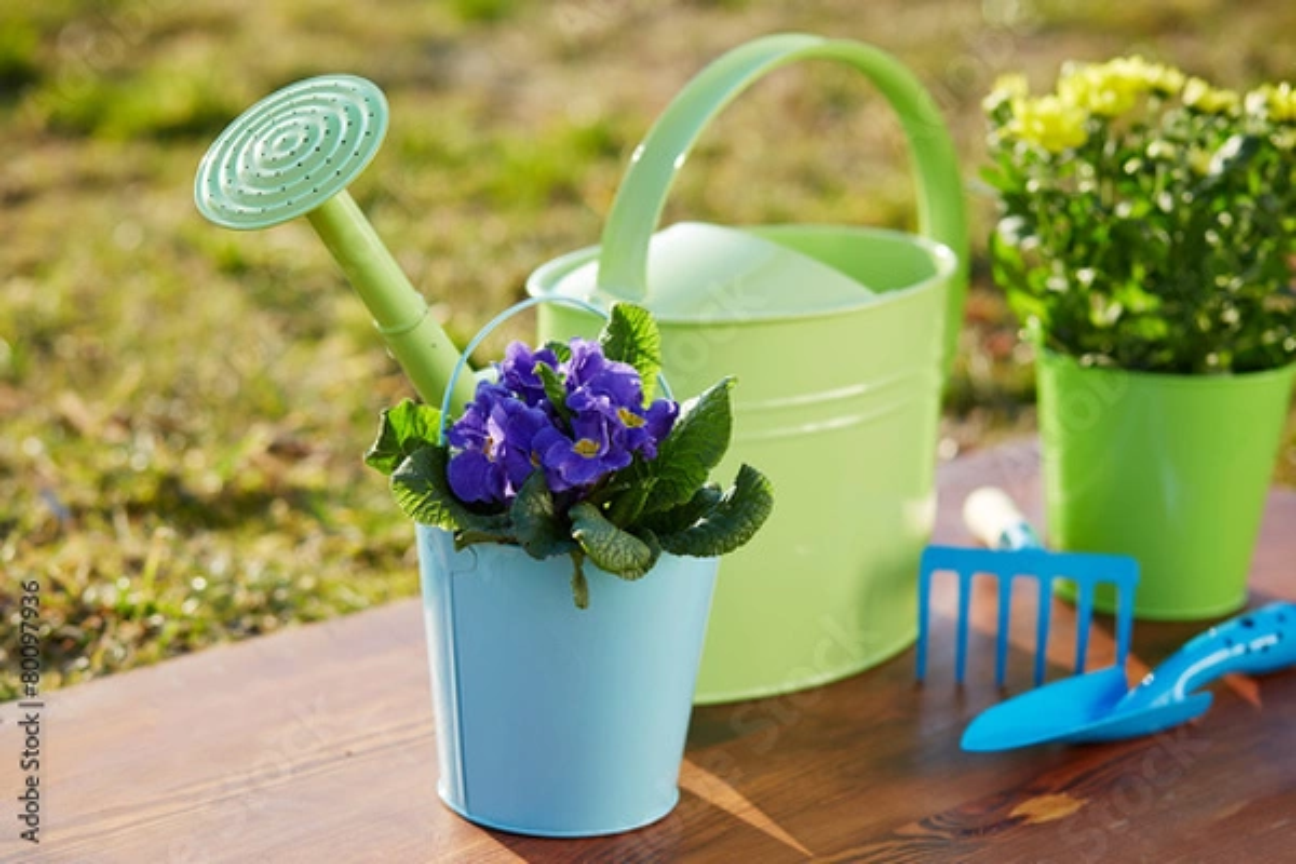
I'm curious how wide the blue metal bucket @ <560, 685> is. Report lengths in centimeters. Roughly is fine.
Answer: 14 cm
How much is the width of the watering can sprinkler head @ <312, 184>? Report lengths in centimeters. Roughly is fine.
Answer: 8 cm
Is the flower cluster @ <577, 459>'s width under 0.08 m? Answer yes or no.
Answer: No
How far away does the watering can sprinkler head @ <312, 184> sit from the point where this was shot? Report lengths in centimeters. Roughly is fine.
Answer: 106 cm
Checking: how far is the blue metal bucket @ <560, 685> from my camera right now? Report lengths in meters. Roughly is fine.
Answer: 1.08 m
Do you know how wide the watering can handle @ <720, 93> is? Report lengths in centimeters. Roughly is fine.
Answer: 16 cm
